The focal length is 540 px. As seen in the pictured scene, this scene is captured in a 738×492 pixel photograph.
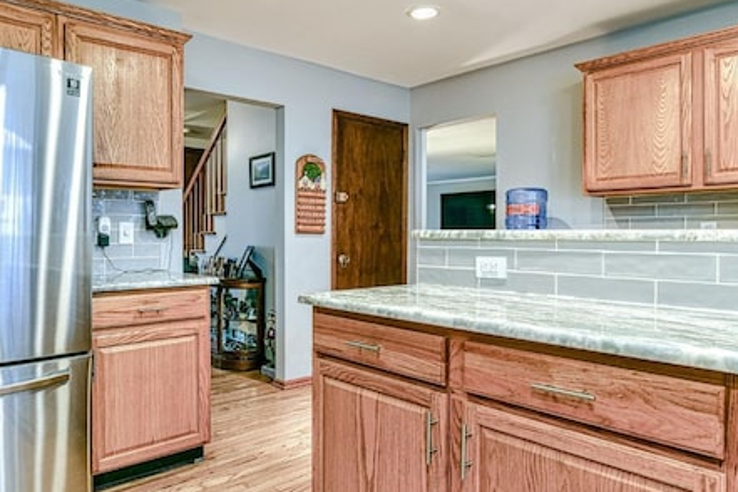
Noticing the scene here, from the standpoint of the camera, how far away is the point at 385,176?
491cm

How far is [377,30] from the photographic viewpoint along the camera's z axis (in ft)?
12.0

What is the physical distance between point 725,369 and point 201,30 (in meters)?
3.48

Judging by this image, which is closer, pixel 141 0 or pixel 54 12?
pixel 54 12

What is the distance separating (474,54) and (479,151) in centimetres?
481

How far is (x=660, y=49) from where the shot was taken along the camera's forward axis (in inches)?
128

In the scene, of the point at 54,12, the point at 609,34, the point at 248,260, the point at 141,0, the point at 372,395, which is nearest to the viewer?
the point at 372,395

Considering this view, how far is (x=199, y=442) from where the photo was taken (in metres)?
2.60

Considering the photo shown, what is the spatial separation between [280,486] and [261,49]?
9.72 feet

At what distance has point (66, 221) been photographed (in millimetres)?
1967

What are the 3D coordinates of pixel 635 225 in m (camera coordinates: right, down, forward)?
(1.74, -0.13, 3.74)

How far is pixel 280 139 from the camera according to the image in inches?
163

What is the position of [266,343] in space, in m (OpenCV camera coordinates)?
(-0.91, 0.87, 4.66)

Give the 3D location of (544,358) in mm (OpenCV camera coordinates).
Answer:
(399, 261, 1270)

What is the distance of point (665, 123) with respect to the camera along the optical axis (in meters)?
3.26

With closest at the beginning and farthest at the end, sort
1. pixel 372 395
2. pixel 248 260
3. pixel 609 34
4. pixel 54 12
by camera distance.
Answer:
pixel 372 395 → pixel 54 12 → pixel 609 34 → pixel 248 260

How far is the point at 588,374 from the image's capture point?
1.20 m

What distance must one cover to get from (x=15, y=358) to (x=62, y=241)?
0.46 meters

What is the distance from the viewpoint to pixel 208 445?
2.87m

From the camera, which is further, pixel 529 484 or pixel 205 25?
pixel 205 25

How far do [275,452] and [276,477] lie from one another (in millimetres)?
307

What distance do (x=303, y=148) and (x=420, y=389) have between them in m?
3.05

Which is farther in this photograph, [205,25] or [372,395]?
[205,25]
